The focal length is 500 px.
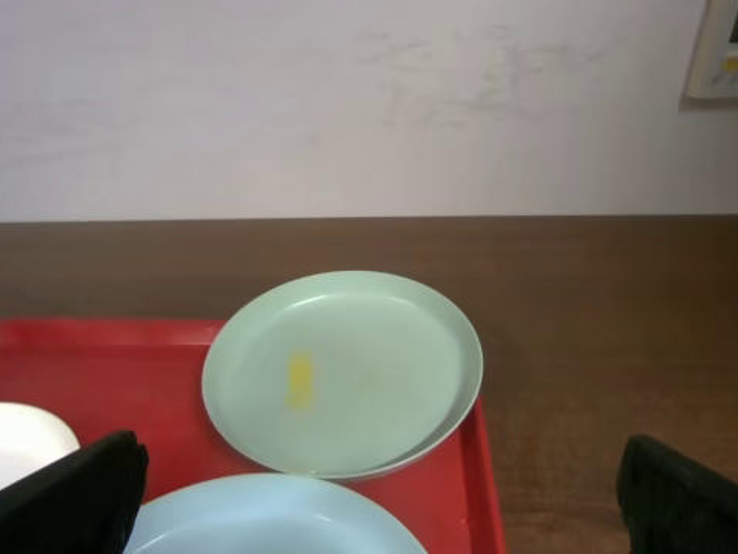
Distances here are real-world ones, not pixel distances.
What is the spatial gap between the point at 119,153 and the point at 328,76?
268 mm

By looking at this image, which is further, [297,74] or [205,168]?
[205,168]

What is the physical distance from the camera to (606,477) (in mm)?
283

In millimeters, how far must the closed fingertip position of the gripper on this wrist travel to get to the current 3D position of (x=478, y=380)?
232

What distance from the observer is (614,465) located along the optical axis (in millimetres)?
290

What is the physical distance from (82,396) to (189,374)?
0.073 metres

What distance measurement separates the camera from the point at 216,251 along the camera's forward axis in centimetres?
55.6

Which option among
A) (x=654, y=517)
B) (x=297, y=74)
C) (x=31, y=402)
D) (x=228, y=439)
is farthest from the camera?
(x=297, y=74)

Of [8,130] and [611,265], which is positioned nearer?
[611,265]

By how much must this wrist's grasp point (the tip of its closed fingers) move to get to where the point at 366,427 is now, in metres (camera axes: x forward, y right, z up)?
(0.217, -0.003, -0.059)

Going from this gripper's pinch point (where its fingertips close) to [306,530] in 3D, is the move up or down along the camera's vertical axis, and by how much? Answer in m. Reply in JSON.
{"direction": "down", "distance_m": 0.091}

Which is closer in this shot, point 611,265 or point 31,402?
point 31,402

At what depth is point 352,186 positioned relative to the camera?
60.6 centimetres

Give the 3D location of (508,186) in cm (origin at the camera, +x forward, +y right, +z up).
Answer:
(59.9, 16.8, 10.9)

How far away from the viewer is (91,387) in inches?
14.24

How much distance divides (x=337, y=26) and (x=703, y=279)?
0.443m

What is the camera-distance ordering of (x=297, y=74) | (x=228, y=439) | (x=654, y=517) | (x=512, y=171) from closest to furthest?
(x=654, y=517), (x=228, y=439), (x=297, y=74), (x=512, y=171)

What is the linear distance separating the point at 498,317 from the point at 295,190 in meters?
0.307

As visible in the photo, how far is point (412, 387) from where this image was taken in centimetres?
33.6

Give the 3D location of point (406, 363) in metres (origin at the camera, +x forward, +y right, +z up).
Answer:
(0.354, 0.027, -0.062)

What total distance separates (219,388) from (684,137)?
565 millimetres

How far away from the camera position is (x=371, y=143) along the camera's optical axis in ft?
1.899

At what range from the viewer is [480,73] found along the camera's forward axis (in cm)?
53.5

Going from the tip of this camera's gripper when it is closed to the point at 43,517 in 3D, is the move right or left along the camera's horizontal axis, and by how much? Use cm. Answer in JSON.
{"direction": "left", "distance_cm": 4.6}

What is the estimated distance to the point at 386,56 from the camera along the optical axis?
53.1 cm

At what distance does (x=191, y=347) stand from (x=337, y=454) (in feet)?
0.547

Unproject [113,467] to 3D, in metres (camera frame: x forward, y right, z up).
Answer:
(0.086, -0.044, -0.033)
